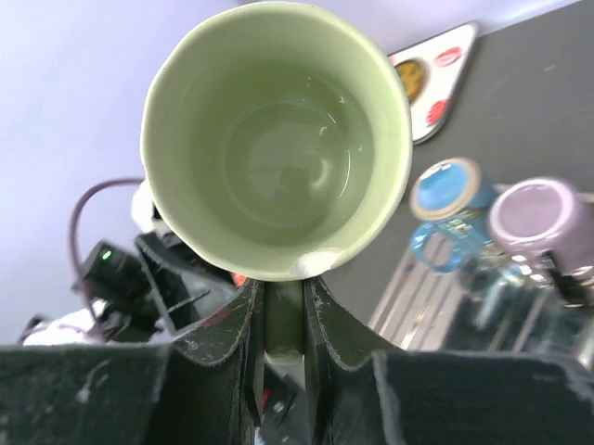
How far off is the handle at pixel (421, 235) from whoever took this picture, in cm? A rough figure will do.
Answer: around 43 centimeters
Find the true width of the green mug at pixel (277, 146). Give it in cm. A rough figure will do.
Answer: around 8 centimeters
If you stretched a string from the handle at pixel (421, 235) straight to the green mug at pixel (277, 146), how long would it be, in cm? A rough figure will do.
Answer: around 32 centimeters
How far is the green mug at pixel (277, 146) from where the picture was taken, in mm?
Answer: around 158 millimeters
